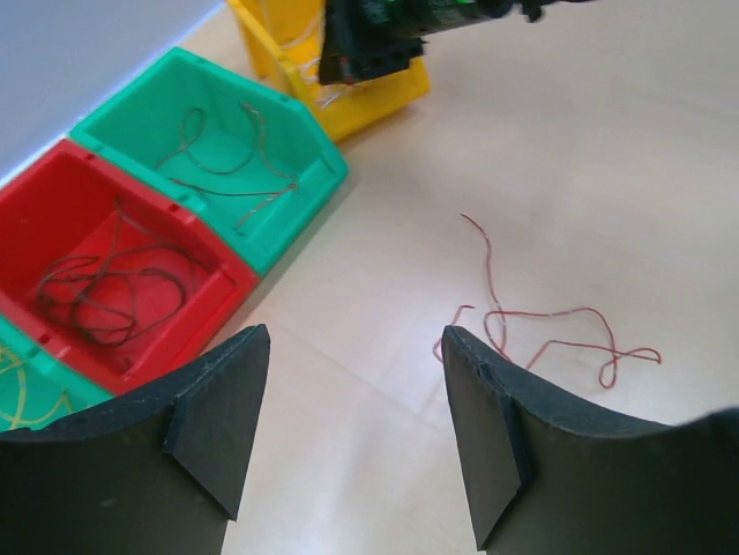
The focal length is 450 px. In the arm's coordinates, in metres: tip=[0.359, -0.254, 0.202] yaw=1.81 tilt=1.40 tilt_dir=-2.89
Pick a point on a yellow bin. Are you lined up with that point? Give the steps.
Yellow bin: at (281, 29)
Spot straight below the gripper: (384, 439)
Gap right in the picture: about -0.098 m
Gap up in the picture: about 0.392 m
Picture right, in the arm's axes = (cos(yaw), sin(yaw)) = (cos(1.81), sin(1.81)) = (-0.237, 0.972)
Picture up, in the arm's axes = (-sin(yaw), cos(yaw)) = (-0.972, -0.237)
Move = gap right * picture right + gap up * picture up = -0.098 * (-0.237, 0.972) + 0.392 * (-0.972, -0.237) = (-0.358, -0.188) m
Goal = tip + move = (0.359, -0.254) + (-0.358, -0.188) = (0.001, -0.442) m
Distance to move = sqrt((-0.358)^2 + (-0.188)^2) = 0.404 m
Lined up (within 0.02 m)? 0.404 >= 0.02, so no
